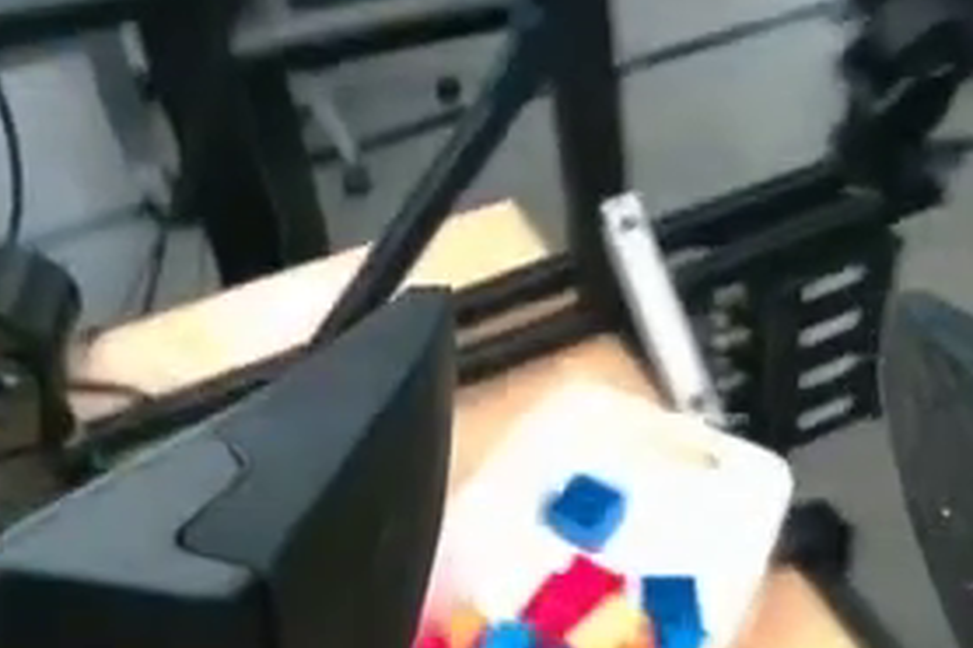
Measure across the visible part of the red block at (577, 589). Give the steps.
Physical size ≈ 4.3 cm
Opposite edges: (534, 628), (602, 568)
Size in the image = √((602 - 534)² + (628 - 568)²) = 91 px
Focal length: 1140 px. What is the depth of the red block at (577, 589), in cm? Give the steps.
Distance = focal length × physical size / size in the image = 1140 × 4.3 / 91 = 53.9 cm
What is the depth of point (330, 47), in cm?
102.1
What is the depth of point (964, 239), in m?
2.045
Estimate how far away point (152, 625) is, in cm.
4.5
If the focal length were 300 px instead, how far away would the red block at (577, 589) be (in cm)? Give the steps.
Distance = focal length × physical size / size in the image = 300 × 4.3 / 91 = 14.2 cm
